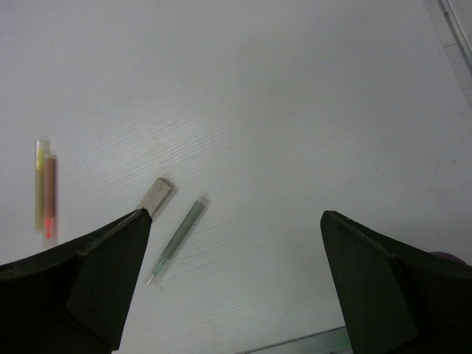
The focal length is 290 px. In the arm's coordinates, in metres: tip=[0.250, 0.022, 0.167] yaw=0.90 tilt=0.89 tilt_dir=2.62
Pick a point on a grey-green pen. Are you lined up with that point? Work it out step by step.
Grey-green pen: pixel (190, 219)
Where the gripper would land, going straight down: (264, 198)
Error right in the image ~ -0.081 m
Error up in the image ~ -0.023 m
Image right, in the arm's axes = (cos(yaw), sin(yaw)) = (cos(0.90), sin(0.90)) = (0.622, 0.783)
Image up, in the arm's axes = (-sin(yaw), cos(yaw)) = (-0.783, 0.622)
Move = error right * image right + error up * image up = -0.081 * (0.622, 0.783) + (-0.023) * (-0.783, 0.622) = (-0.032, -0.078) m
Goal = tip + move = (0.250, 0.022) + (-0.032, -0.078) = (0.218, -0.056) m
Distance to move = sqrt((-0.032)**2 + (-0.078)**2) = 0.084 m
Lined up (within 0.02 m)? 0.084 >= 0.02, so no
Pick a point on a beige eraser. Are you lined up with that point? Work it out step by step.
Beige eraser: pixel (161, 189)
Where the gripper would land, going straight down: (264, 198)
Error right in the image ~ -0.115 m
Error up in the image ~ 0.010 m
Image right, in the arm's axes = (cos(yaw), sin(yaw)) = (cos(0.90), sin(0.90)) = (0.622, 0.783)
Image up, in the arm's axes = (-sin(yaw), cos(yaw)) = (-0.783, 0.622)
Move = error right * image right + error up * image up = -0.115 * (0.622, 0.783) + 0.010 * (-0.783, 0.622) = (-0.079, -0.084) m
Goal = tip + move = (0.250, 0.022) + (-0.079, -0.084) = (0.171, -0.062) m
Distance to move = sqrt((-0.079)**2 + (-0.084)**2) = 0.115 m
Lined up (within 0.02 m)? 0.115 >= 0.02, so no
